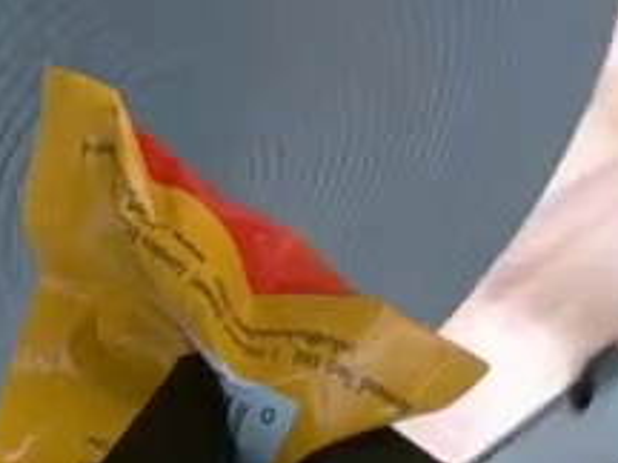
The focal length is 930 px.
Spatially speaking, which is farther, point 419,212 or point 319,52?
point 419,212

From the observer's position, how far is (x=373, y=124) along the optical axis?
30.7 cm

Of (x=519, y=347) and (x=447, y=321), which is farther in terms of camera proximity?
(x=519, y=347)

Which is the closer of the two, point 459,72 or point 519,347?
point 459,72

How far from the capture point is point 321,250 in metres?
0.33

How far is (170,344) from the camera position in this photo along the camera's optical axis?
100 mm

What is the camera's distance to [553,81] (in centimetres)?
36.0

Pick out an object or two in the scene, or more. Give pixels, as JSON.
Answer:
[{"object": "crumpled yellow-orange tea sachet", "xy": [184, 335]}]

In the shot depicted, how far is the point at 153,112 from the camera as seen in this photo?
9.53 inches

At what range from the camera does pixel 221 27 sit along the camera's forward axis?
0.788 ft

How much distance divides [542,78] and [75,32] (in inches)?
7.75

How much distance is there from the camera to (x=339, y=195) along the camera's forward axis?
319mm

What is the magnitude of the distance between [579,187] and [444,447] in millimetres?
170

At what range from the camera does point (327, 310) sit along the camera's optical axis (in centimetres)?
9.1

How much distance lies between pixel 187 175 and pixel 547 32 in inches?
10.31

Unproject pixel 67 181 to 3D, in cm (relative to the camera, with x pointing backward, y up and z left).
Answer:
(-10.3, 0.6, 2.8)

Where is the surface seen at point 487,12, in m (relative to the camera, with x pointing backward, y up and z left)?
(-0.310, 0.070, -0.055)

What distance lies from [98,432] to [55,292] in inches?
0.67
